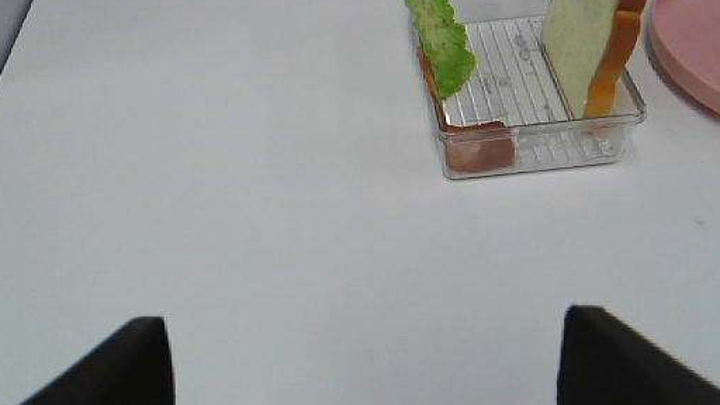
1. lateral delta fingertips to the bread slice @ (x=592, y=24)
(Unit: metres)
right by 0.158 metres
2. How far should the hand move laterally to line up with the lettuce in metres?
right by 0.065 metres
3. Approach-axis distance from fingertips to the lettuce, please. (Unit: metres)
about 0.405 metres
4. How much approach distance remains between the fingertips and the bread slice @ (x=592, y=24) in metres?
about 0.360 metres
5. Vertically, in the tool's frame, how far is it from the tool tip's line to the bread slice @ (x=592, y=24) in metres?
up by 0.004 metres
